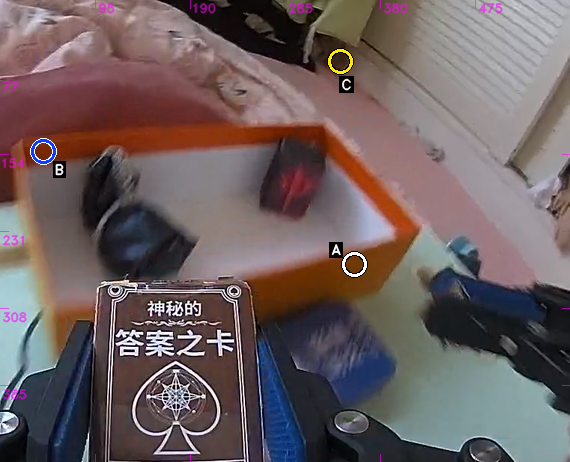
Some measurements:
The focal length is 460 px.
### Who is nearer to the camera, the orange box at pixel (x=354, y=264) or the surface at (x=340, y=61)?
Looks like the orange box at pixel (x=354, y=264).

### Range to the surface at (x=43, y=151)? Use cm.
I'd say 24.3 cm.

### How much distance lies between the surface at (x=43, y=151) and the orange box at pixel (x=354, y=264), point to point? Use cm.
Around 20.1 cm, point to point.

